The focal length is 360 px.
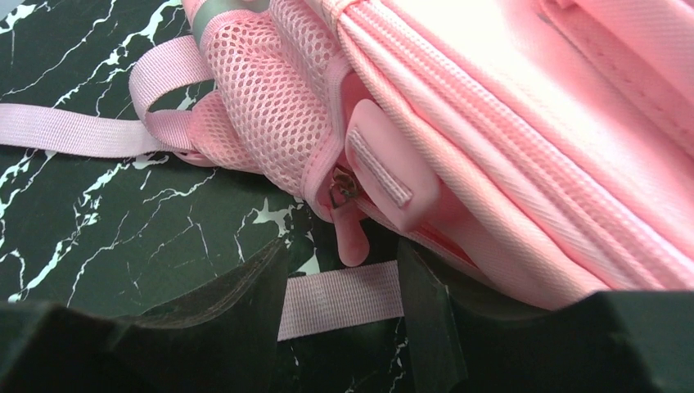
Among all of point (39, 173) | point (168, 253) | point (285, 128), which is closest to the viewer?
point (285, 128)

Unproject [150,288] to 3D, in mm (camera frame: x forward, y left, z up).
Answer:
(171, 96, -43)

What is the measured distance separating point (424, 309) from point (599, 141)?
2.38 inches

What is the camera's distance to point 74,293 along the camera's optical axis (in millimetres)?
173

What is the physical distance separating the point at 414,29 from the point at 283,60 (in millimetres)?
63

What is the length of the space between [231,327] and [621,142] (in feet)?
0.303

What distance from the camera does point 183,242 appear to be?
0.179m

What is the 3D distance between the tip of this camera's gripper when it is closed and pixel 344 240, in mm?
6

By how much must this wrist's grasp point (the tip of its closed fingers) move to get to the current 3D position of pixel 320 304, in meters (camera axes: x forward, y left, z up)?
(0.013, 0.011, -0.029)

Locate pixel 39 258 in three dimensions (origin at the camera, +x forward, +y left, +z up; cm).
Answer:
(18.0, 15.8, -3.0)

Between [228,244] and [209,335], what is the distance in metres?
0.116

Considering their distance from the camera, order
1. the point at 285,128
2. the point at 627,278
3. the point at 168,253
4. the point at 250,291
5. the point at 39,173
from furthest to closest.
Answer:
the point at 39,173
the point at 168,253
the point at 285,128
the point at 250,291
the point at 627,278

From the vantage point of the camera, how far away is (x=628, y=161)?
0.233ft

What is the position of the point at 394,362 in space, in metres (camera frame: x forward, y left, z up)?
(0.154, -0.020, -0.071)

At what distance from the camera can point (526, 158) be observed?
0.072 m

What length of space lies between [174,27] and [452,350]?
0.825 ft

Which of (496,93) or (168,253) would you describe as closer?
(496,93)

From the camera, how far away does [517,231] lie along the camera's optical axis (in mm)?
73

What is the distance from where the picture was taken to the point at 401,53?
0.272ft

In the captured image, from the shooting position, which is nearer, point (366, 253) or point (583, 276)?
point (583, 276)

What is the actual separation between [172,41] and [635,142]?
175 millimetres

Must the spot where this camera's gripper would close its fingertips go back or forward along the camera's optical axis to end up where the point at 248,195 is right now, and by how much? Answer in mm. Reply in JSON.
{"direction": "forward", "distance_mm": 36}

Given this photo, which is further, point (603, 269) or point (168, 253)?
point (168, 253)

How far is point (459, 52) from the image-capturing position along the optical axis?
0.259ft

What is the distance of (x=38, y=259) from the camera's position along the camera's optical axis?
18.0 cm

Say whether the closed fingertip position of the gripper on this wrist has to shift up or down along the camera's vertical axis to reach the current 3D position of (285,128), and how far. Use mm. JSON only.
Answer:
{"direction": "up", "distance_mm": 44}

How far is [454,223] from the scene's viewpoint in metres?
0.093
